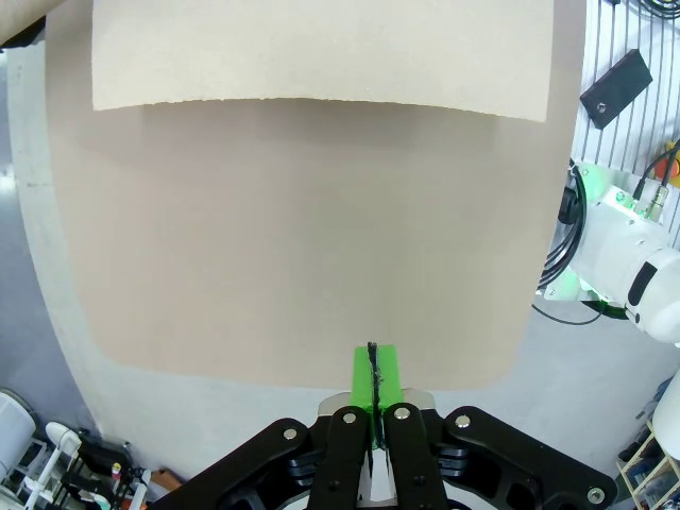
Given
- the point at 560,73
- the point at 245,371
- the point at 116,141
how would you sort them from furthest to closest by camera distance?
the point at 245,371 > the point at 116,141 > the point at 560,73

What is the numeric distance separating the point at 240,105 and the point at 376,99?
18.3 cm

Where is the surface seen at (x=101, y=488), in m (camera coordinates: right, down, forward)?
(-1.356, 1.321, 1.630)

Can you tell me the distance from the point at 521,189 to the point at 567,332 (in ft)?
4.857

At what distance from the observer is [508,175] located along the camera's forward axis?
0.373 m

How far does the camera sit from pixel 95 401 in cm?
180.5

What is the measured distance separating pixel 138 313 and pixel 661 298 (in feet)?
2.166

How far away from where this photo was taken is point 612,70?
42.8 cm

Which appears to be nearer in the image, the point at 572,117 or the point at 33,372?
the point at 572,117

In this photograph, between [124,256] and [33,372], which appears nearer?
[124,256]

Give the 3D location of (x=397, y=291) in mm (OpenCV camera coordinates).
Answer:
(69, 38, 435)

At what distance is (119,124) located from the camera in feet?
1.149

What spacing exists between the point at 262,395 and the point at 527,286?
1.515 meters

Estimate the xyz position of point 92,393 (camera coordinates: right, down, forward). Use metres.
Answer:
(-1.385, 0.766, 1.781)

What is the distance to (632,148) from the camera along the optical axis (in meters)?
0.484

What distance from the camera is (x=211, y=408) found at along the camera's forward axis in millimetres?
1752

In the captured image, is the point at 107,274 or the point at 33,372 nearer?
the point at 107,274

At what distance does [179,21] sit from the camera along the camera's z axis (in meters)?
0.199

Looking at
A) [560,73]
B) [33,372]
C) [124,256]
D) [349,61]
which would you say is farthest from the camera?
[33,372]

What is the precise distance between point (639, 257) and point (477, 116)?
296 millimetres

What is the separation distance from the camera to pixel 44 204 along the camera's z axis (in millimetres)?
1311

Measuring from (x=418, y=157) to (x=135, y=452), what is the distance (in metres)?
2.510

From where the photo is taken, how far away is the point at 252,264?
0.422 metres
